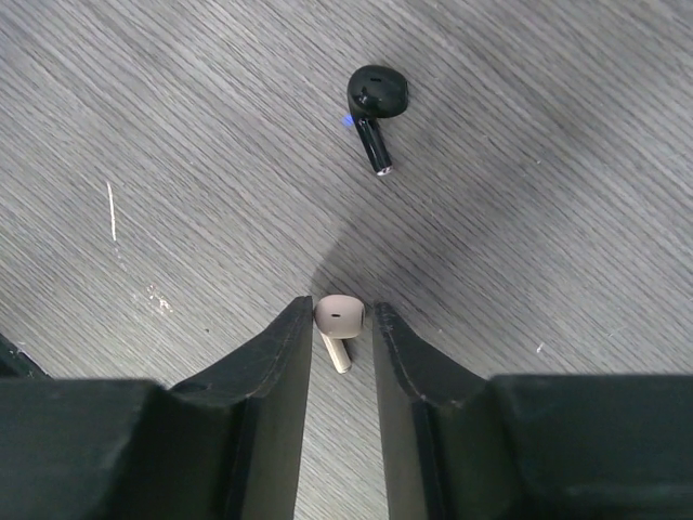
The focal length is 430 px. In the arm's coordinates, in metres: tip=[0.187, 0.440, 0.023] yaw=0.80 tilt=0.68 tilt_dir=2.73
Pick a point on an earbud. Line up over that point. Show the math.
Earbud: pixel (376, 91)
Spot straight below the gripper: (340, 310)
Offset right in the picture ≈ 0.013 m
Offset up in the picture ≈ 0.071 m
Picture right, in the arm's axes = (cos(yaw), sin(yaw)) = (cos(0.80), sin(0.80)) = (0.697, 0.717)
Picture up, in the arm's axes = (-sin(yaw), cos(yaw)) = (-0.717, 0.697)
Move = offset right × picture right + offset up × picture up = 0.013 × (0.697, 0.717) + 0.071 × (-0.717, 0.697) = (-0.042, 0.059) m
Target = tip + move = (0.187, 0.440) + (-0.042, 0.059) = (0.145, 0.499) m
Distance to move = √((-0.042)² + 0.059²) = 0.072 m
Already lined up (within 0.02 m)? 0.072 ≥ 0.02, so no
